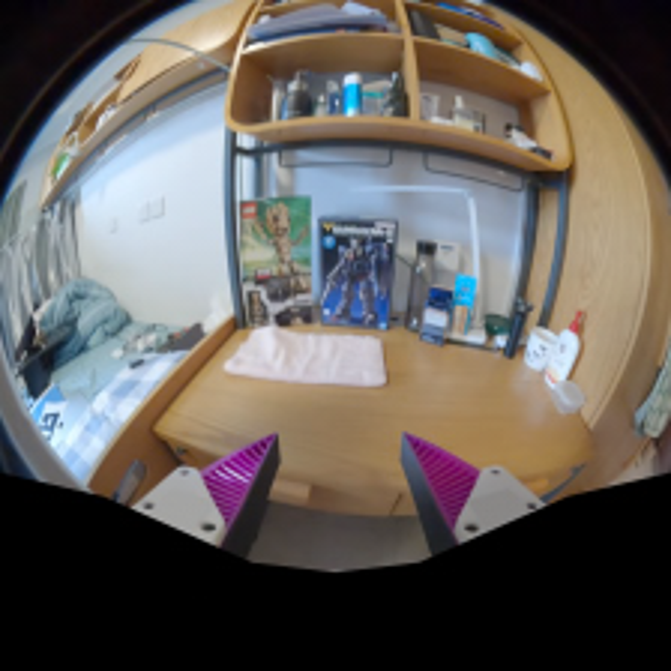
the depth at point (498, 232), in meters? roughly 0.682 meters
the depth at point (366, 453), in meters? roughly 0.381 meters
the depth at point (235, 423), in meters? roughly 0.428 meters
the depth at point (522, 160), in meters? roughly 0.388 meters
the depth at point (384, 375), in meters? roughly 0.539 meters
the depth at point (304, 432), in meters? roughly 0.420 meters
